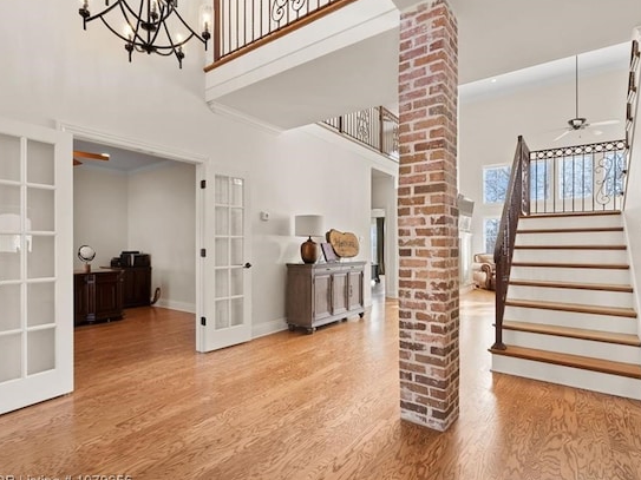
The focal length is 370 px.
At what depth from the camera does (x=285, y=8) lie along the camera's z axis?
13.0 ft

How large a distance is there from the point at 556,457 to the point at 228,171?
13.0ft

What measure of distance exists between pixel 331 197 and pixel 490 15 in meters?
3.90

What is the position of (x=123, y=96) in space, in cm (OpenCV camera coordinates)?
(-186, -136, 350)

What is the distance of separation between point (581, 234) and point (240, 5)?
191 inches

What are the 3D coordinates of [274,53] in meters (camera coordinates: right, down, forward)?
(-0.43, -1.75, 3.46)

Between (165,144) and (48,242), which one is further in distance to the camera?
(165,144)

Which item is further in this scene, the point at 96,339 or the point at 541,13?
the point at 96,339

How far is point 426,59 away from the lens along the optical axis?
96.9 inches

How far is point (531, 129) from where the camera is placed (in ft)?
32.2

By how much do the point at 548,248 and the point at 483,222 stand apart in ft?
22.2

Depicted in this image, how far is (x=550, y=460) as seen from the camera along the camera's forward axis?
6.60 ft

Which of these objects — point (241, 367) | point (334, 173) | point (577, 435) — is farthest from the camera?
point (334, 173)

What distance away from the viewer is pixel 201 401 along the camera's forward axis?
9.26ft

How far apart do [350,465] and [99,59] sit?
3827 millimetres

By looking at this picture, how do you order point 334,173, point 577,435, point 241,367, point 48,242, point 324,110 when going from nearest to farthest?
point 577,435 → point 48,242 → point 241,367 → point 324,110 → point 334,173

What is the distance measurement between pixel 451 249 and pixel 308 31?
2.24 metres

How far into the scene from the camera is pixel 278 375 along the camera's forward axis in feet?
11.1

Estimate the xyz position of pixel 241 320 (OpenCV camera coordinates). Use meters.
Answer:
(-0.99, 1.01, 4.58)

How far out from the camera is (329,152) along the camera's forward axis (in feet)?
20.4

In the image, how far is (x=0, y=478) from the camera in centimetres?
192

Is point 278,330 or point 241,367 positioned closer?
point 241,367

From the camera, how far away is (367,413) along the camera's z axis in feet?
8.53
